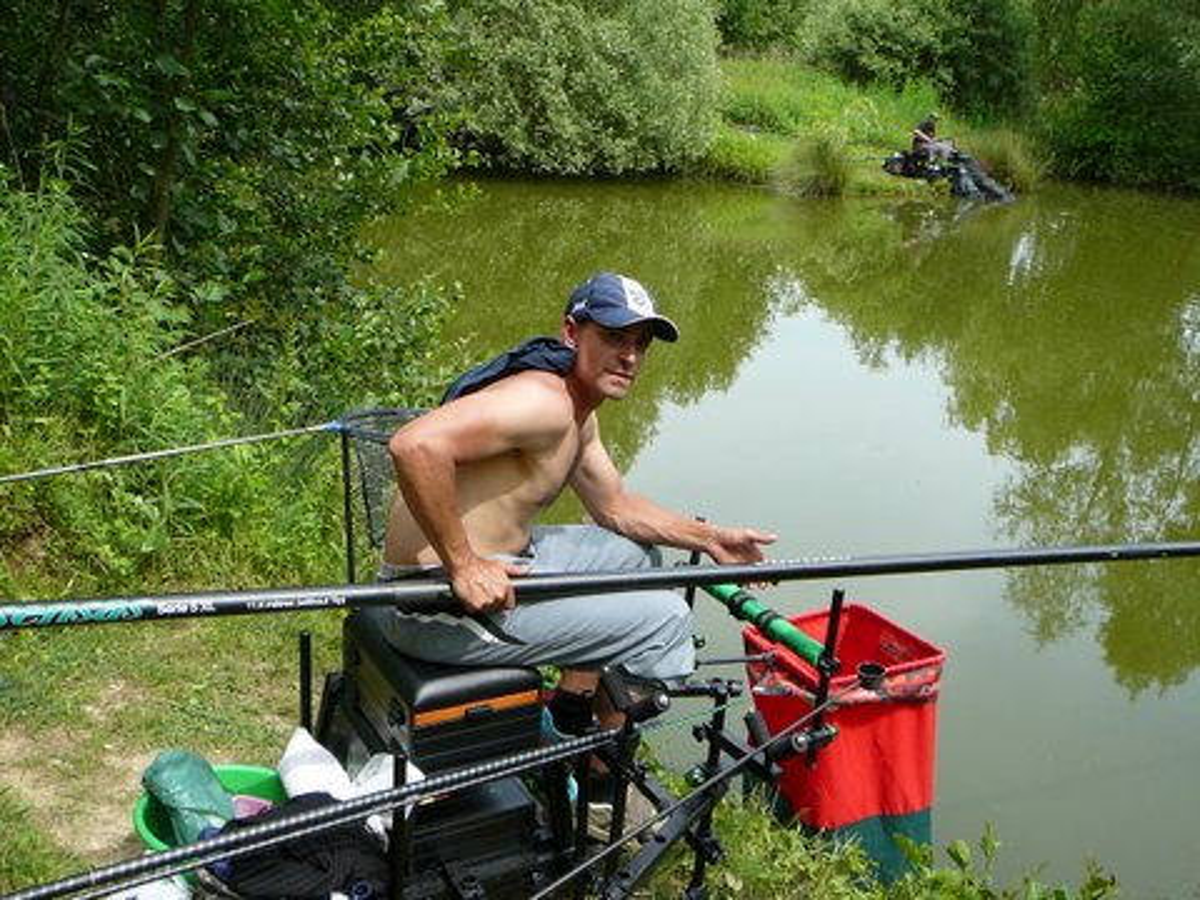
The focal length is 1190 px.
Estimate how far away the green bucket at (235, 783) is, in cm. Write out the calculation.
Endpoints: (133, 827), (279, 778)
Real size: about 35.6 cm
Apparent size = sqrt((279 - 133)^2 + (827 - 778)^2) = 154 px
Depth = focal length * real size / apparent size = 1190 * 35.6 / 154 = 275.1 cm
